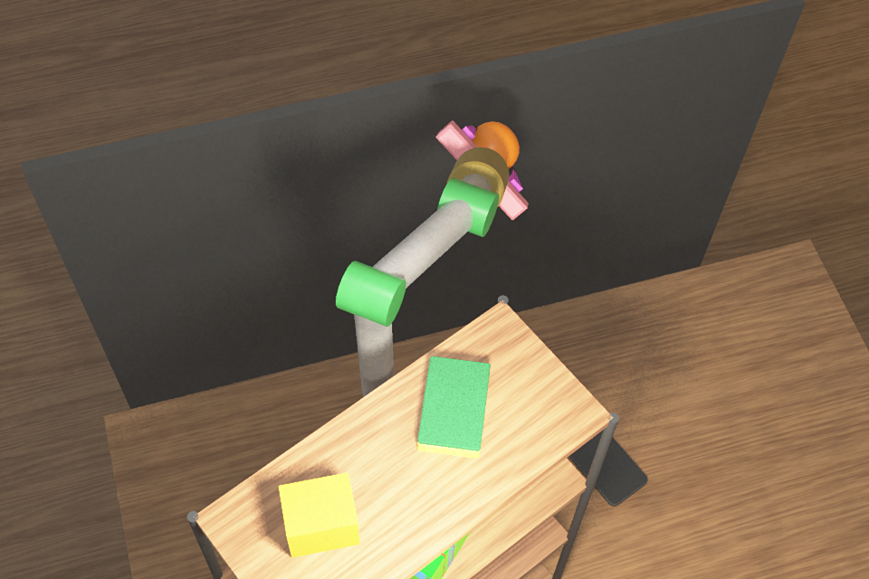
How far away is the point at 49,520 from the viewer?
2.609 m

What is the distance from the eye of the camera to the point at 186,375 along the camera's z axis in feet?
7.896

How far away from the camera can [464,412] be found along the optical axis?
1.268 meters

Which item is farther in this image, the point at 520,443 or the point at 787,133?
the point at 787,133

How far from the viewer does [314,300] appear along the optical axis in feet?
7.556

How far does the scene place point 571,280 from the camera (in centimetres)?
253.1

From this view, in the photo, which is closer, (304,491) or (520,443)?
(304,491)

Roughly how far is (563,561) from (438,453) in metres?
0.498

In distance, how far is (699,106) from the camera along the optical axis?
2.119 metres

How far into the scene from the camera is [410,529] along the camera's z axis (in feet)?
4.039

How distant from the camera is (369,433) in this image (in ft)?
4.204

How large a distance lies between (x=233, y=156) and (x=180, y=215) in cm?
15.5

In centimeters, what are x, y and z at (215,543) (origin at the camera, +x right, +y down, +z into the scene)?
(-21.4, 24.8, 122.0)

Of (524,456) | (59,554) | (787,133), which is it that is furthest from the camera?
(787,133)

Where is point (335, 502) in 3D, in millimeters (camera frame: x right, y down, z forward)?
(-94, 202, 1181)

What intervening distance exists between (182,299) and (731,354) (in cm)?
93.5

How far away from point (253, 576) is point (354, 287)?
1.071ft

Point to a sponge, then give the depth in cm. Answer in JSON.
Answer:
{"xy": [453, 407], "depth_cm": 127.0}
